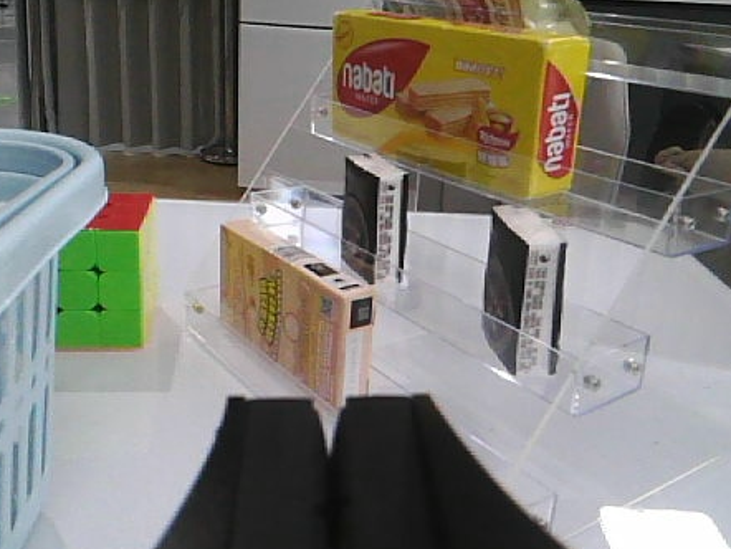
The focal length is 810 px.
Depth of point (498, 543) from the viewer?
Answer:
The depth is 83 mm.
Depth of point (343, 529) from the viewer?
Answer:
The depth is 89 mm.
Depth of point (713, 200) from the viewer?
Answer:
The depth is 420 mm.
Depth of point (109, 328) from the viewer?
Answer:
The depth is 565 mm.
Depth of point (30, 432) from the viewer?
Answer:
The depth is 364 mm.
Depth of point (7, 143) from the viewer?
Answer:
The depth is 374 mm.
